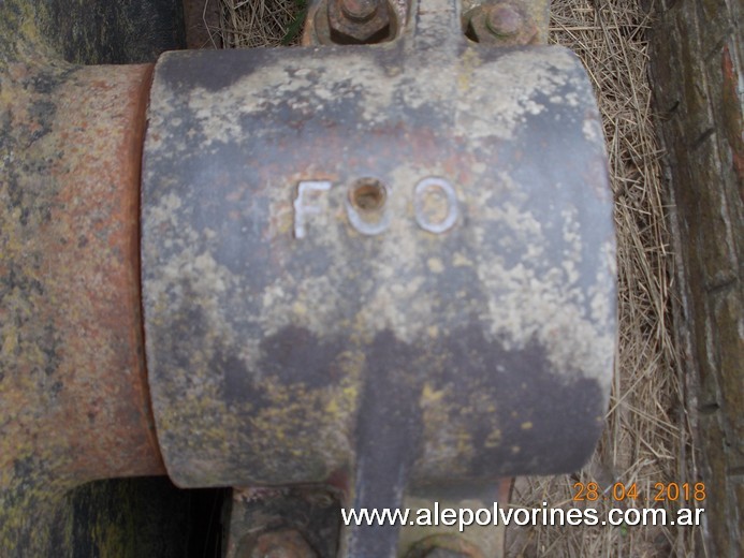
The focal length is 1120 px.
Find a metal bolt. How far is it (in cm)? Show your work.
Location: (276, 546)
Endpoints: (238, 546), (309, 545)
Span in the image = sqrt((309 - 238)^2 + (546 - 545)^2) = 71 px
True span: about 3.5 cm
Depth = focal length * true span / span in the image = 1120 * 3.5 / 71 = 55.2 cm
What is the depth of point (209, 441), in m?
0.488
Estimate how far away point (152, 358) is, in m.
0.476
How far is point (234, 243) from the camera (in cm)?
46.8
